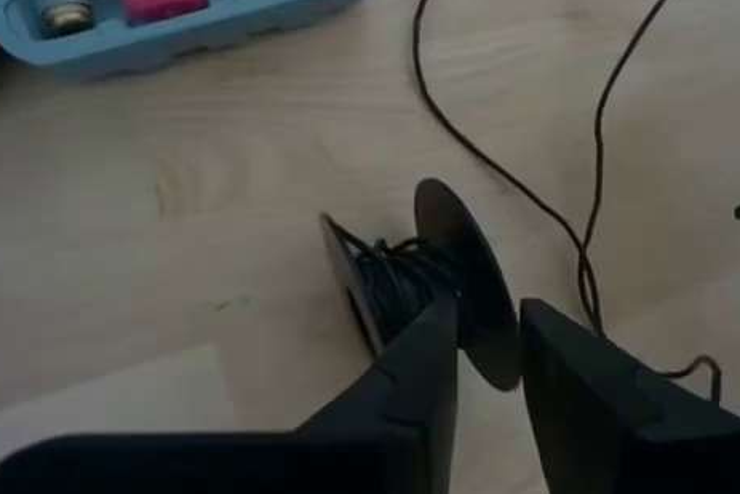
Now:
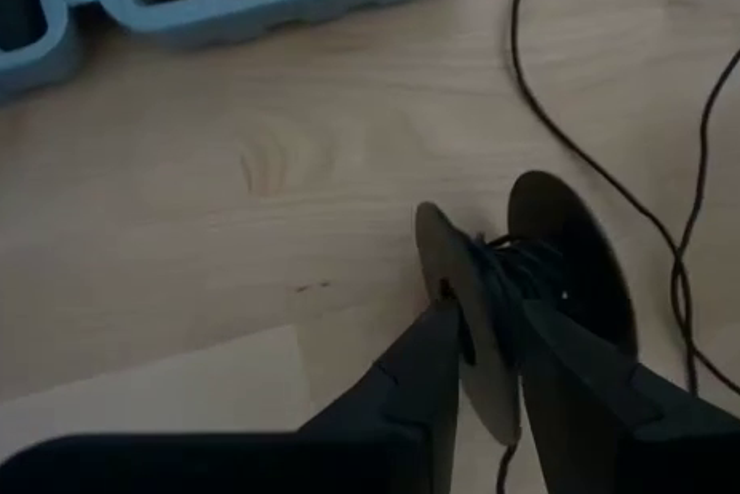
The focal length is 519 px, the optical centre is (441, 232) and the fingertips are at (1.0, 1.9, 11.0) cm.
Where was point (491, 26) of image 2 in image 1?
[395, 44]
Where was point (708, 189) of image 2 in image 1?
[605, 186]
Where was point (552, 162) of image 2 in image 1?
[459, 169]
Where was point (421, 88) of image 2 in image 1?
[327, 107]
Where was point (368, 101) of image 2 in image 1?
[276, 121]
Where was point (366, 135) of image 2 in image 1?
[275, 154]
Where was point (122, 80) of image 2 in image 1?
[26, 113]
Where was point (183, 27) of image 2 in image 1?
[83, 60]
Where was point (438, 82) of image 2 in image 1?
[344, 99]
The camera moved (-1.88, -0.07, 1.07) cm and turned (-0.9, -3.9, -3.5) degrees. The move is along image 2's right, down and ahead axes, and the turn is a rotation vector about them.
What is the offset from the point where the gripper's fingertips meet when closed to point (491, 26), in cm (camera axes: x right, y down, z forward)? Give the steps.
In image 1: (395, 44)
Lens distortion: small
Corrected for the turn = (395, 44) rotated by (0.9, 3.9, 3.5) degrees = (442, 34)
Shift in x = 442 - 491 = -49 px
Pixels from centre = 442 - 441 = 1 px
Depth = (focal length · move right - pixels from centre · move ahead) / shift = (519 · (-1.88) - 1 · 1.07) / (-49) = (-975.72 - 1.07) / (-49) = -976.79 / (-49) = 19.9 cm
Right of the camera = (x - centre x) · depth / focal length = (491 - 441) · 19.9 / 519 = 1.9 cm
Down from the camera = (y - centre y) · depth / focal length = (26 - 232) · 19.9 / 519 = -7.9 cm
From the fingertips = (right, down, depth) - fingertips = (1.9, -7.9, 19.9) - (1.0, 1.9, 11.0) = (0.9, -9.8, 8.9) cm
Would the fingertips close on that exact spot? no
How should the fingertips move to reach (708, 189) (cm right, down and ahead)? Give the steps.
In image 1: (605, 186)
Lens distortion: small
Corrected for the turn = (605, 186) rotated by (0.9, 3.9, 3.5) degrees = (648, 188)
Shift in x = 648 - 708 = -60 px
Pixels from centre = 648 - 441 = 207 px
Depth = (focal length · move right - pixels from centre · move ahead) / shift = (519 · (-1.88) - 207 · 1.07) / (-60) = (-975.72 - 221.49) / (-60) = -1197.21 / (-60) = 20.0 cm
Right of the camera = (x - centre x) · depth / focal length = (708 - 441) · 20.0 / 519 = 10.3 cm
Down from the camera = (y - centre y) · depth / focal length = (189 - 232) · 20.0 / 519 = -1.7 cm
From the fingertips = (right, down, depth) - fingertips = (10.3, -1.7, 20.0) - (1.0, 1.9, 11.0) = (9.3, -3.6, 9.0) cm
Would the fingertips close on that exact spot? no
